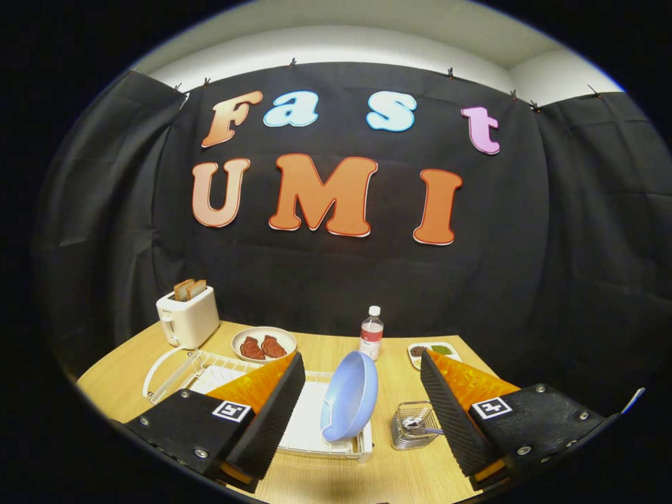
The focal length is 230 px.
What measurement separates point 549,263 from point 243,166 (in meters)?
1.249

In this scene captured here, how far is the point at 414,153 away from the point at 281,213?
0.524 metres

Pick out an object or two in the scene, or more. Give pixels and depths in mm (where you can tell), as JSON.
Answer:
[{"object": "bottle", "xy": [371, 333], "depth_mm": 536}, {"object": "dish rack", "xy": [200, 367], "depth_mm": 435}, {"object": "toaster", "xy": [187, 318], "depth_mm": 504}, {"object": "wooden table", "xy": [340, 483]}, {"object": "wire basket", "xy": [414, 424]}]

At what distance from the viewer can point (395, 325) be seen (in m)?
0.778

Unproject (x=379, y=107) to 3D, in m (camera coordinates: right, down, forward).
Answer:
(0.146, -0.637, 0.697)

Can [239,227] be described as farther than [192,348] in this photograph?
Yes

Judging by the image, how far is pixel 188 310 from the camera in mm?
510

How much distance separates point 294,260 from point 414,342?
51.9 centimetres

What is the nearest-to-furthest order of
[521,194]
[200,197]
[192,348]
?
[192,348], [521,194], [200,197]

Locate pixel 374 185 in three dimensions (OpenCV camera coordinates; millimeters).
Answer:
(126, -257, 734)

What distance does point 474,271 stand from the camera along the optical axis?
2.390ft

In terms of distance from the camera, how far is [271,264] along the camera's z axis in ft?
2.638

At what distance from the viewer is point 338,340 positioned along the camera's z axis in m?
0.695

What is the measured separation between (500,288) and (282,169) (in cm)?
95.6

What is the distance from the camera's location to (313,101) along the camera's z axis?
2.344 feet

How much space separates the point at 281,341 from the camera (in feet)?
2.104

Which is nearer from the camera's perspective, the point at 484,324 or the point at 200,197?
the point at 484,324

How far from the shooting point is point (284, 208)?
2.536 feet
